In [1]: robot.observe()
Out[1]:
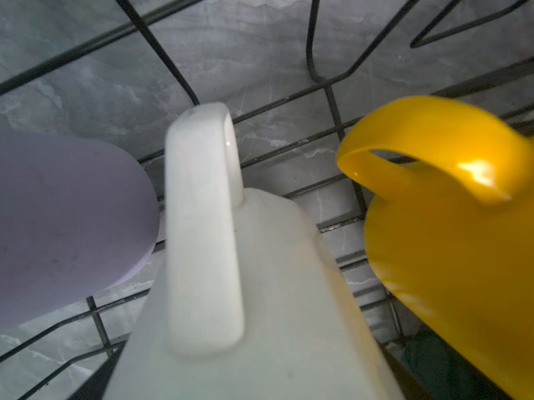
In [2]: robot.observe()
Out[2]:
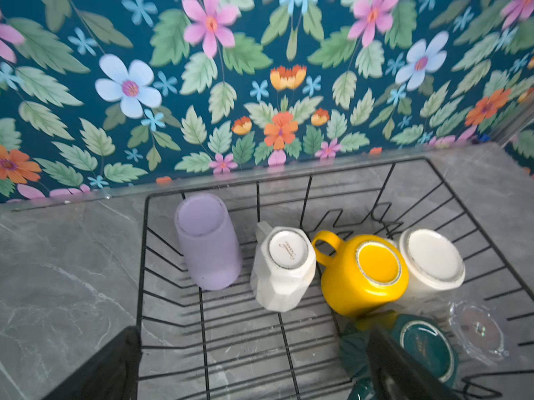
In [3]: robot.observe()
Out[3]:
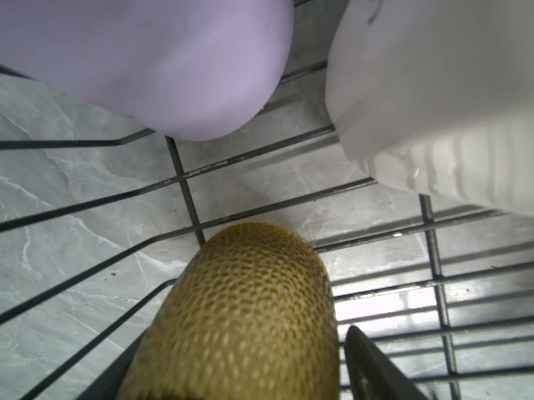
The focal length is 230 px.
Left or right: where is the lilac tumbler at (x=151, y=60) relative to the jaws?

left

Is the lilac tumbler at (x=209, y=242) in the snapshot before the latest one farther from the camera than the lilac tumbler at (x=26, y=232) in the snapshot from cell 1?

yes

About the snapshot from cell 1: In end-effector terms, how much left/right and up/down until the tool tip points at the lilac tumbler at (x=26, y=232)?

71 millimeters to the left, 49 millimeters up

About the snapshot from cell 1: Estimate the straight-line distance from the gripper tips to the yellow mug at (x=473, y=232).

82 millimeters

